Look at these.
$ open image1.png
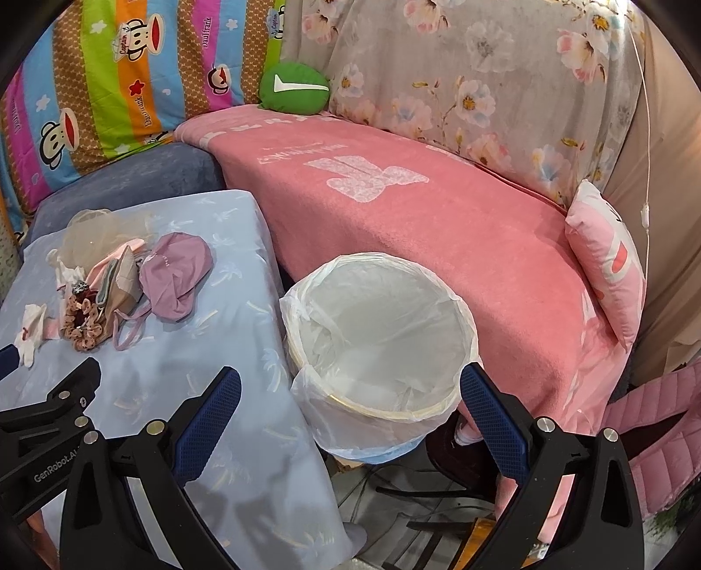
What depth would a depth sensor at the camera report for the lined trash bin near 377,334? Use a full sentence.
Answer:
The lined trash bin near 377,334 lies at roughly 0.498 m from the camera.
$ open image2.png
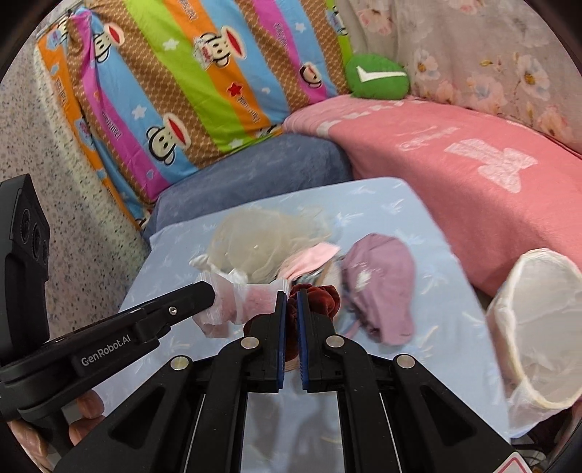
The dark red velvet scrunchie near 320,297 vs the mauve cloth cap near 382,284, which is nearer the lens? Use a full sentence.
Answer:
For the dark red velvet scrunchie near 320,297 versus the mauve cloth cap near 382,284, closer to the camera is the dark red velvet scrunchie.
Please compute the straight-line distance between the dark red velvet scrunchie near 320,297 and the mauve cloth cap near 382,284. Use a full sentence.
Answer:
In the real scene, the dark red velvet scrunchie near 320,297 and the mauve cloth cap near 382,284 are separated by 0.125 m, point to point.
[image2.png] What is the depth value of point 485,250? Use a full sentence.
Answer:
Along the camera's viewing axis, point 485,250 is 0.329 m out.
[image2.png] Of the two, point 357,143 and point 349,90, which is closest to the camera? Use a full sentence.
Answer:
Between point 357,143 and point 349,90, the one closer to the camera is point 357,143.
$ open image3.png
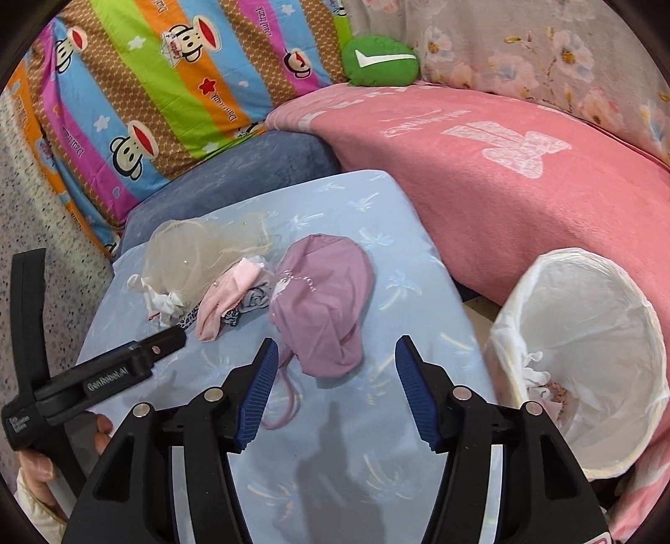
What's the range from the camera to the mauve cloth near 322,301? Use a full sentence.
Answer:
The camera is separated from the mauve cloth near 322,301 by 0.212 m.
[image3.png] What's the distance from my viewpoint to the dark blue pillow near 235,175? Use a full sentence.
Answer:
The distance between the lens and the dark blue pillow near 235,175 is 0.656 m.
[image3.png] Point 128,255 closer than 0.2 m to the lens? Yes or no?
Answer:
no
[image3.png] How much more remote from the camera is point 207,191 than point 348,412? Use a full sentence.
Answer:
Subtracting the depth of point 348,412 from that of point 207,191 gives 0.435 m.
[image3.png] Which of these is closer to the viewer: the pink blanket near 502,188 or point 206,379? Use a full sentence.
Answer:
Comparing the pink blanket near 502,188 and point 206,379, the smaller distance from the camera belongs to point 206,379.
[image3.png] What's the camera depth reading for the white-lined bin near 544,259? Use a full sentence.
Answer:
Looking through the camera, the white-lined bin near 544,259 is about 0.210 m away.
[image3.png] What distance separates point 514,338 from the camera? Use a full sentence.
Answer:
The depth of point 514,338 is 0.172 m.
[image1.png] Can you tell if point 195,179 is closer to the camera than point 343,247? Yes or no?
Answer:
no
